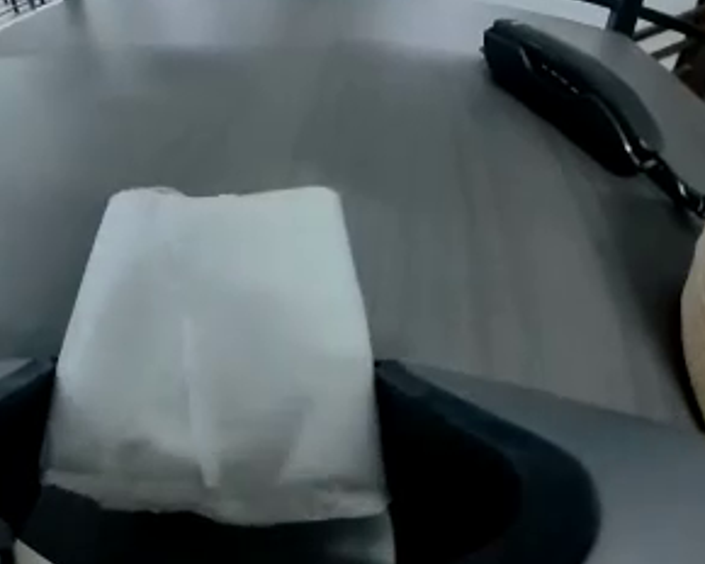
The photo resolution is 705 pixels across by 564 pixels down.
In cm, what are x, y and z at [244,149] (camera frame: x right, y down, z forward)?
(-7.2, -9.2, 23.8)

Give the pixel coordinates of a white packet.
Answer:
[217,346]

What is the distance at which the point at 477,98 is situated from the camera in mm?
330

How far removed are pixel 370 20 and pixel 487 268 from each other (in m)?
0.44

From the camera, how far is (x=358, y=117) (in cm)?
28.2

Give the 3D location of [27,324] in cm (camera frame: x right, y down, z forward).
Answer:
(-14.8, 2.9, 13.2)

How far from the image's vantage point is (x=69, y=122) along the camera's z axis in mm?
230

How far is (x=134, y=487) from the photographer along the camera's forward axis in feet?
0.21

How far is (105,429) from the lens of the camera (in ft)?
0.21

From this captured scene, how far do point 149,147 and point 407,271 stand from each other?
0.20 metres

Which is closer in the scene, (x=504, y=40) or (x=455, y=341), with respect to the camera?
(x=455, y=341)

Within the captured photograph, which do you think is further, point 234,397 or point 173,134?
point 173,134

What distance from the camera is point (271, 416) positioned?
0.248ft

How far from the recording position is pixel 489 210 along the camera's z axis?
0.23 meters

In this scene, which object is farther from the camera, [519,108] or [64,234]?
[519,108]

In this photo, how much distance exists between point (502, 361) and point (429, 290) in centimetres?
4.6

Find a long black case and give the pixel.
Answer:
(589, 88)

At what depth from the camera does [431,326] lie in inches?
7.05

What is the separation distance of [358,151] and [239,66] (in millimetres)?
186
